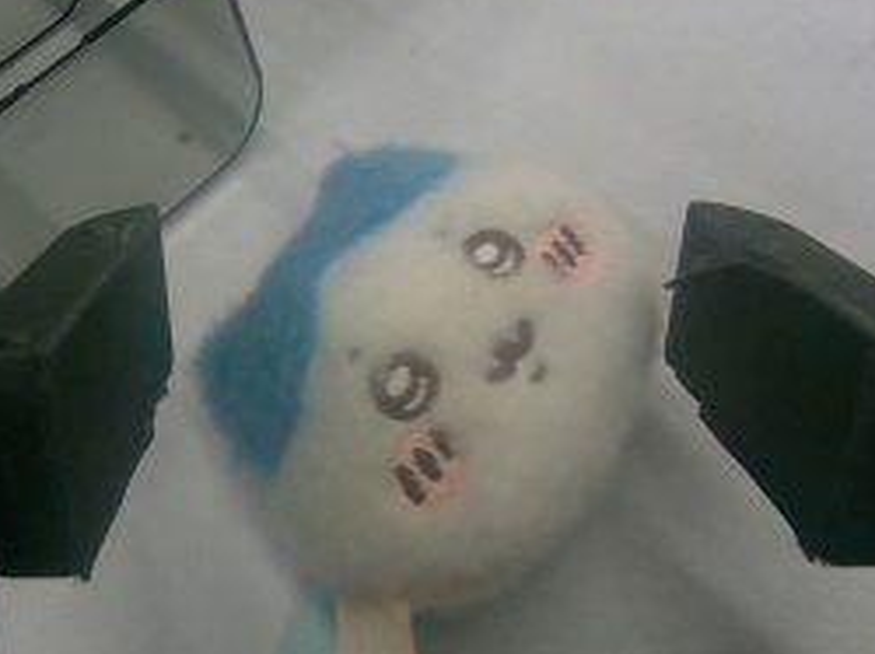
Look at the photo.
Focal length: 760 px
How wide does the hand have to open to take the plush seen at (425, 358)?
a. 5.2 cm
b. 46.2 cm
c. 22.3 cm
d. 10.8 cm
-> a.
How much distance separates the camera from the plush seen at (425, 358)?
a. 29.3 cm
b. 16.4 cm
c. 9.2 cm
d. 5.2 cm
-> c.
